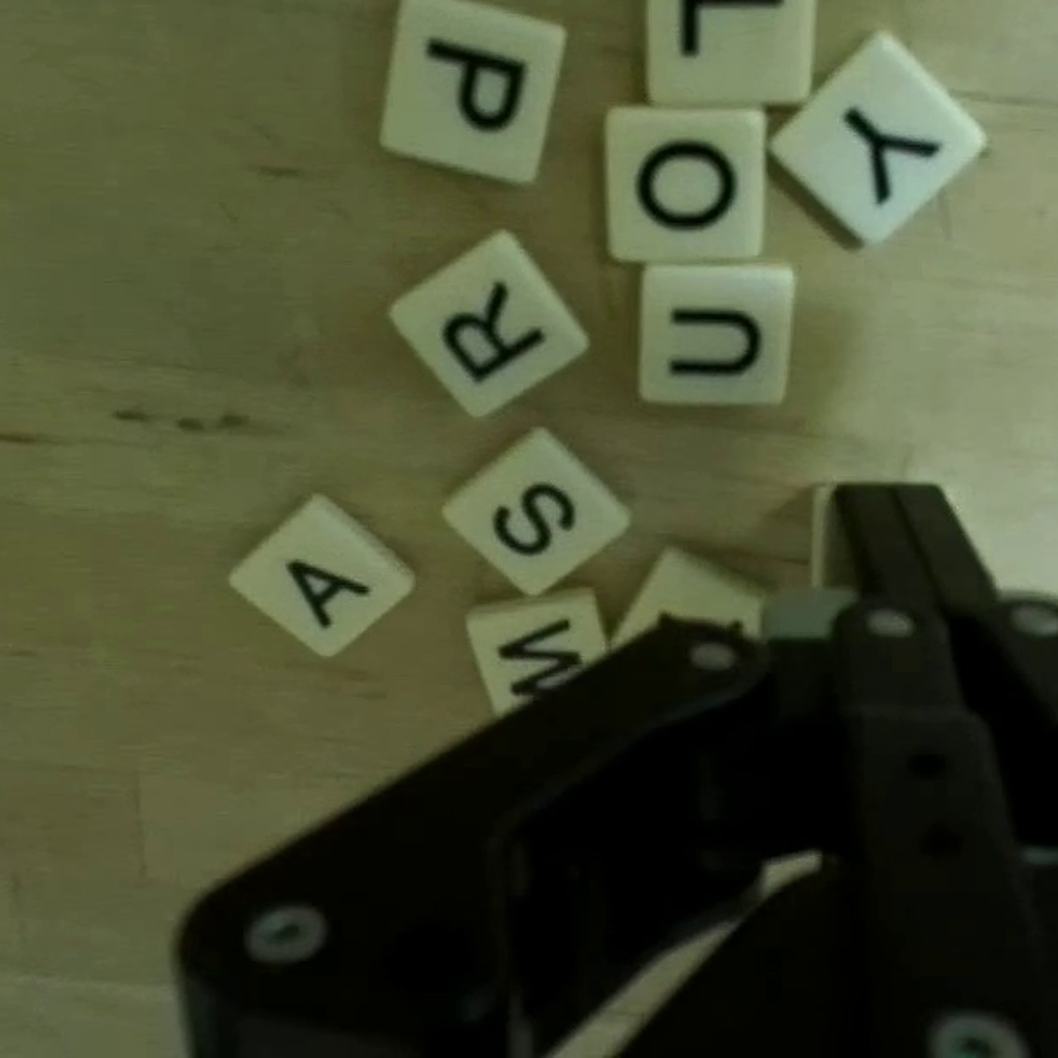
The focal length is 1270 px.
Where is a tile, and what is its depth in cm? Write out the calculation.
Location: (877, 145)
Edge pixels: (816, 200), (938, 83)
Size in the image = sqrt((938 - 816)**2 + (200 - 83)**2) = 169 px
Physical size ~ 1.9 cm
Distance = focal length * physical size / size in the image = 1270 * 1.9 / 169 = 14.3 cm
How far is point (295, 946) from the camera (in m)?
0.084
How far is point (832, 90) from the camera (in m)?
0.145
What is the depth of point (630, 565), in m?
0.178
